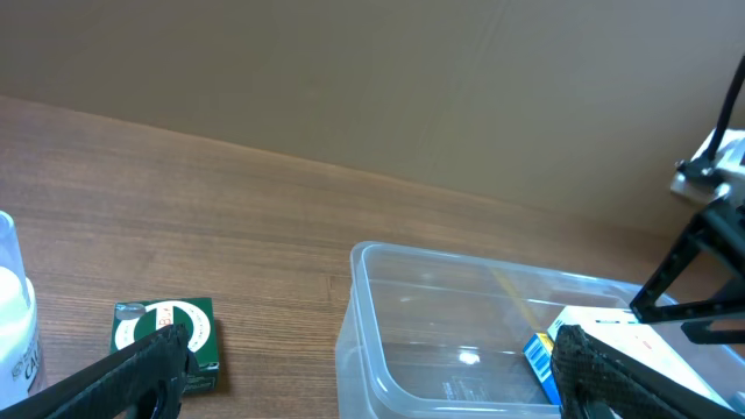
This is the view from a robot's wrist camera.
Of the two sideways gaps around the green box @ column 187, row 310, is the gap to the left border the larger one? No.
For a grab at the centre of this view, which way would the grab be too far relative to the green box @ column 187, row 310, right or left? Right.
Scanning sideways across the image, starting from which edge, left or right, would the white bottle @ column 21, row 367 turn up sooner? Left.
